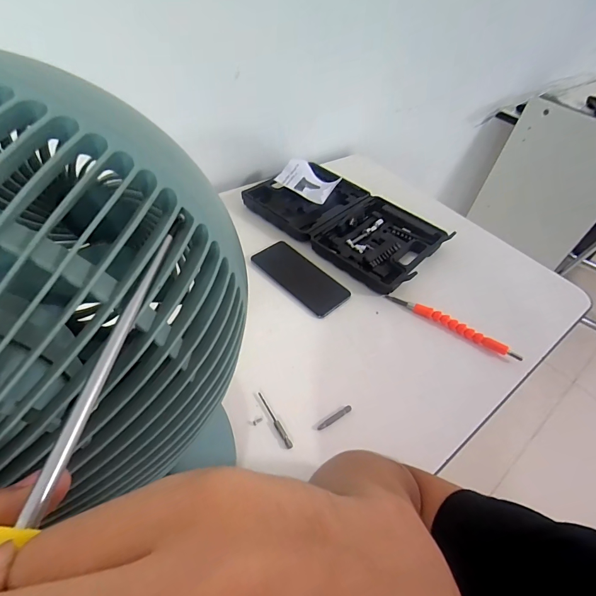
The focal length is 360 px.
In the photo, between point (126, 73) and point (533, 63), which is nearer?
point (126, 73)

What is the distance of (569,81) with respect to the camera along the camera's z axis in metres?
1.134

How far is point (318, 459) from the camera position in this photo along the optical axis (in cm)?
39.1

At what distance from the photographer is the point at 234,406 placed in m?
0.423

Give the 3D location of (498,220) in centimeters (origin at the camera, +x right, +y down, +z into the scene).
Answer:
(73.9, -28.7, 132.4)

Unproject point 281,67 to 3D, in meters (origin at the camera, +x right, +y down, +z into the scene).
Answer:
(-0.038, -0.550, 0.856)

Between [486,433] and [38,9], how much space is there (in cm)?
175.8

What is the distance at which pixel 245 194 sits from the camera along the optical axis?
2.190ft

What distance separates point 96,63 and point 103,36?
0.055 m

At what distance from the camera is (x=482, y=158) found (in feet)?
4.180

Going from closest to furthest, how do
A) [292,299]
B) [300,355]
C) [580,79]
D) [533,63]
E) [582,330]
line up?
[300,355], [292,299], [533,63], [580,79], [582,330]

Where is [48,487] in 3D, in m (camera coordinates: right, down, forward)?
(-0.069, 0.052, 0.099)

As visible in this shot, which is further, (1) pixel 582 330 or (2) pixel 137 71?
(1) pixel 582 330

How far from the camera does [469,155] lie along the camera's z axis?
1262mm

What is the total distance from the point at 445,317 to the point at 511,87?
0.957 meters

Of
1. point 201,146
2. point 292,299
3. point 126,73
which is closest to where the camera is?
point 292,299

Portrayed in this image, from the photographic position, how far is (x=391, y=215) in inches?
26.98

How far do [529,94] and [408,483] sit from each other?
1.252m

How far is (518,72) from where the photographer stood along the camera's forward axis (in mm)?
1046

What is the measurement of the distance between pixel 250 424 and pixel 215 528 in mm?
355

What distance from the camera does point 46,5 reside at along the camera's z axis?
67.9cm

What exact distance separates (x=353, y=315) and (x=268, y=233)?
21.6 centimetres

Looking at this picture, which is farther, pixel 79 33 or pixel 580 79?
pixel 580 79
